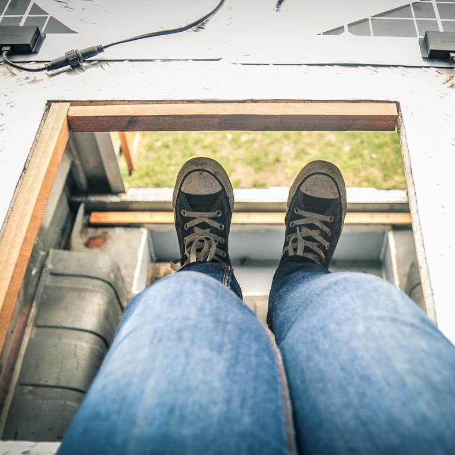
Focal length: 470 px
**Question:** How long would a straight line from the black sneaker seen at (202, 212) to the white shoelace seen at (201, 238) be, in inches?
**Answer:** 2.3

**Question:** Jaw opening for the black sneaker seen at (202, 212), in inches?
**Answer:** 4.2

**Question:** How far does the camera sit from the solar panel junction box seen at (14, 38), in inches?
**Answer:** 31.6

